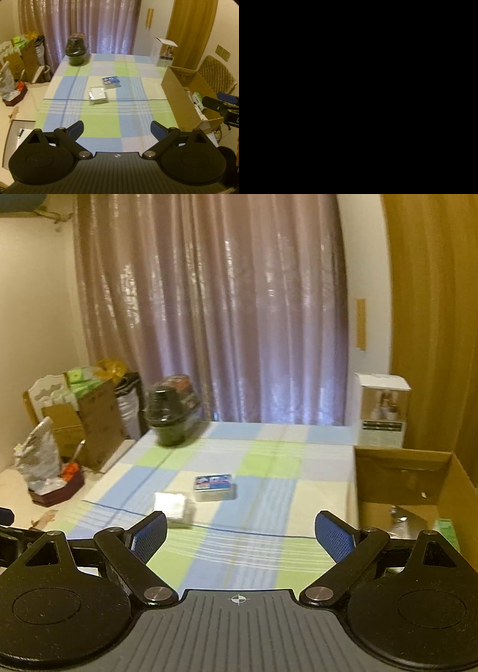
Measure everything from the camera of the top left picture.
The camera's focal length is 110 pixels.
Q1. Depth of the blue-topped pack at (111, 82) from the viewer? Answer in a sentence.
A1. The picture puts the blue-topped pack at (111, 82) at a depth of 20.3 in.

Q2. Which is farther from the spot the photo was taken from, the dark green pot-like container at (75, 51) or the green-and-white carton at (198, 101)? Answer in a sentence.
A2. Of the two, the dark green pot-like container at (75, 51) and the green-and-white carton at (198, 101), the farther is the dark green pot-like container.

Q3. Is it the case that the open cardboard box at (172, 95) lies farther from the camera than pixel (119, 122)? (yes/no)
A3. Yes

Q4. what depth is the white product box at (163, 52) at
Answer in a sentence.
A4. The distance between the lens and the white product box at (163, 52) is 25.7 in.

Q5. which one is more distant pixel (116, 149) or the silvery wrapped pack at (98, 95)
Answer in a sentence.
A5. Of pixel (116, 149) and the silvery wrapped pack at (98, 95), the one sitting further away is the silvery wrapped pack at (98, 95).

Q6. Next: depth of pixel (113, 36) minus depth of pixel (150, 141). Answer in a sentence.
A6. Subtracting the depth of pixel (150, 141) from that of pixel (113, 36) gives 43.1 in.

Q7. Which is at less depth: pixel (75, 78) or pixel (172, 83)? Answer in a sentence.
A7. Between pixel (75, 78) and pixel (172, 83), the one more in the foreground is pixel (172, 83).

